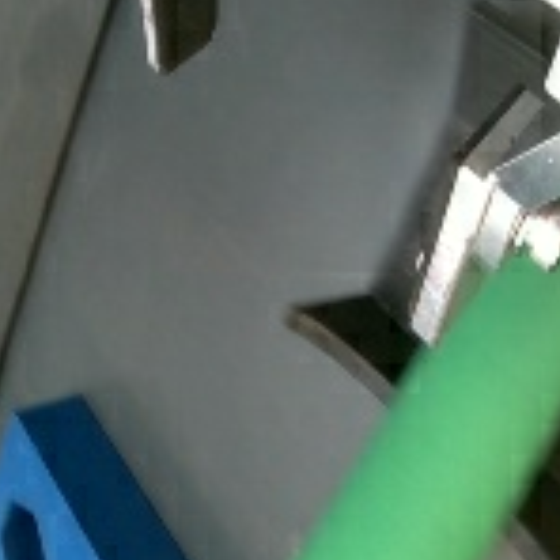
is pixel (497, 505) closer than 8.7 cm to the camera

nope

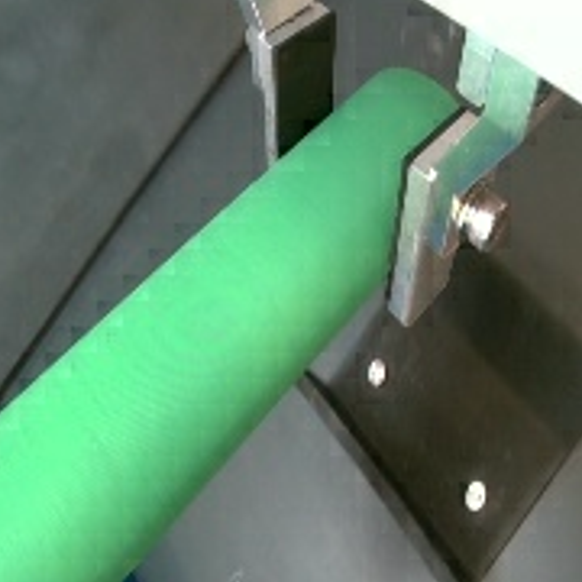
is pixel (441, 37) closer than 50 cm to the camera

yep

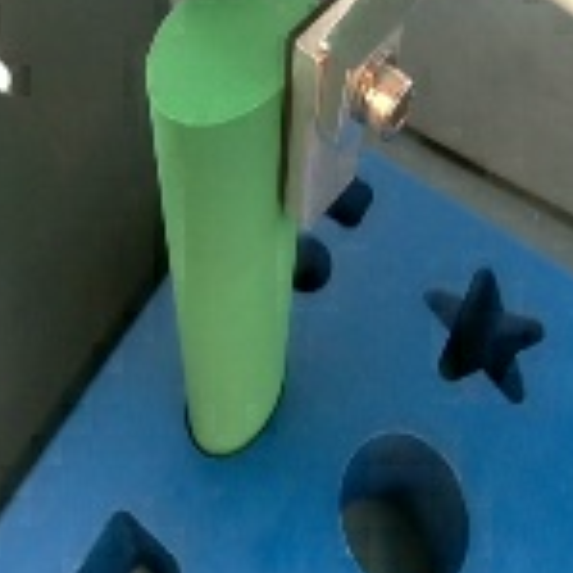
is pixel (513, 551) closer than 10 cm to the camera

nope

